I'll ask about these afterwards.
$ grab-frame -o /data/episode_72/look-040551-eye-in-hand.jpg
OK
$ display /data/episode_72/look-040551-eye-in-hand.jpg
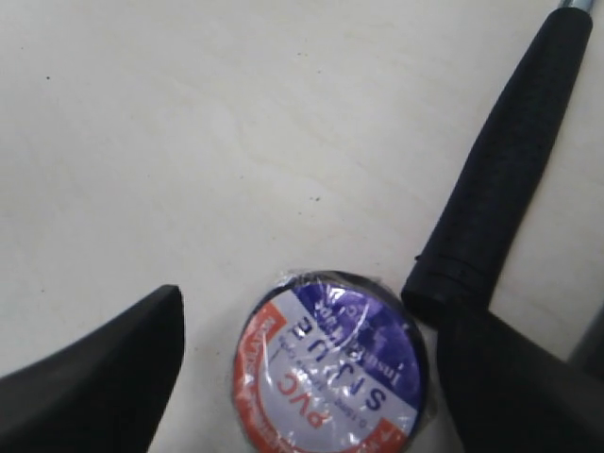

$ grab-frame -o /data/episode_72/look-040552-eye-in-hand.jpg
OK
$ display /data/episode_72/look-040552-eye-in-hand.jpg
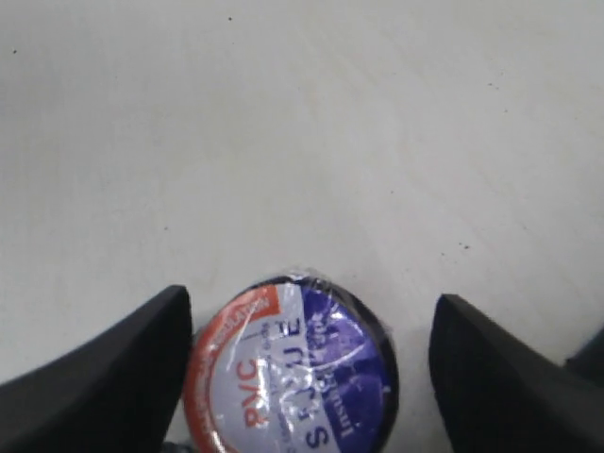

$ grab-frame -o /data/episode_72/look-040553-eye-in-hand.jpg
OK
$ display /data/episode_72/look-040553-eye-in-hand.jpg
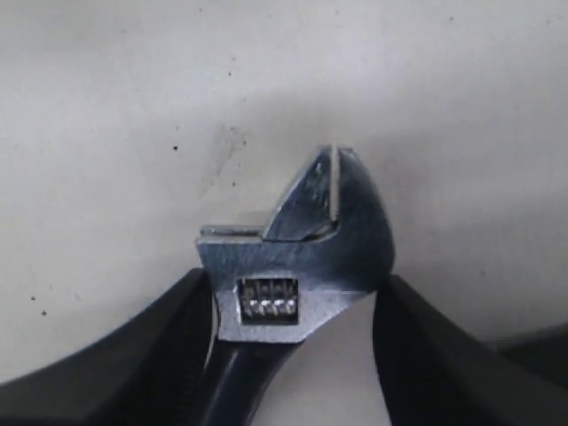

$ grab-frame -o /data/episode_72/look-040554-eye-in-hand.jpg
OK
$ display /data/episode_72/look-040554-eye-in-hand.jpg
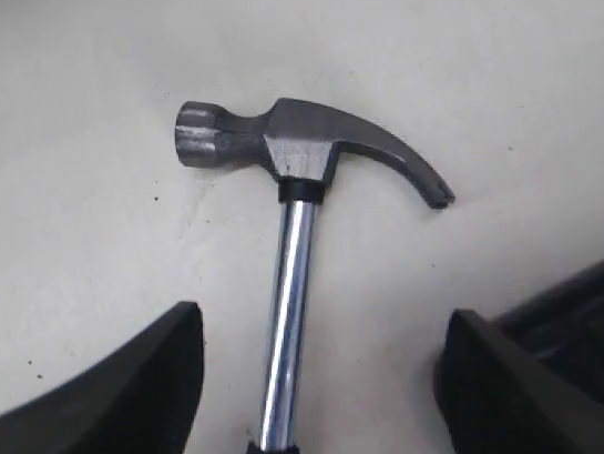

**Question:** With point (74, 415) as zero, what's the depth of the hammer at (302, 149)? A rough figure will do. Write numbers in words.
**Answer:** twelve centimetres

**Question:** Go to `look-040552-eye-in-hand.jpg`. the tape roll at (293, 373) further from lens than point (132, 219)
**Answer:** no

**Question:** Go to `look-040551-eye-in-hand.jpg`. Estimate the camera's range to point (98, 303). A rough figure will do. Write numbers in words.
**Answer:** fifteen centimetres

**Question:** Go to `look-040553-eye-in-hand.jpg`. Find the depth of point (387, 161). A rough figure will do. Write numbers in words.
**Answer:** fourteen centimetres

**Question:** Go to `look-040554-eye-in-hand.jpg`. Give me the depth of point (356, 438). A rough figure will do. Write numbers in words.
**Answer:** nineteen centimetres

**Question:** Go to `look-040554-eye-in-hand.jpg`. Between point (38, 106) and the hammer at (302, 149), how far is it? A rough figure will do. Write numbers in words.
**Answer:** eleven centimetres

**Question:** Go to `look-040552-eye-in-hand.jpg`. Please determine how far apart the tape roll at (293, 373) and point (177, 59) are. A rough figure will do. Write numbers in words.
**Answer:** fourteen centimetres

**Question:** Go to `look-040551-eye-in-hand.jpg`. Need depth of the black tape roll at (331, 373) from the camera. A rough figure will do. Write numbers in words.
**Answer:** eleven centimetres

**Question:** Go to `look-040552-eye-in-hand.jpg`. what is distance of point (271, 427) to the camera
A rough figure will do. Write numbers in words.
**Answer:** ten centimetres

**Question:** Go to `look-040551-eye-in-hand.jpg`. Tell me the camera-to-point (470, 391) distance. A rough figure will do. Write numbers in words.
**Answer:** ten centimetres

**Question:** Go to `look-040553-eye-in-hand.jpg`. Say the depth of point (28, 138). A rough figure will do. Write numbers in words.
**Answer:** fourteen centimetres

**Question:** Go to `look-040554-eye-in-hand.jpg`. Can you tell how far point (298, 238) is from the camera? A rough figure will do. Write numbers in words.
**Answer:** nineteen centimetres

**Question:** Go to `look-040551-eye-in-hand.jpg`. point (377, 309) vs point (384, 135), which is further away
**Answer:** point (384, 135)

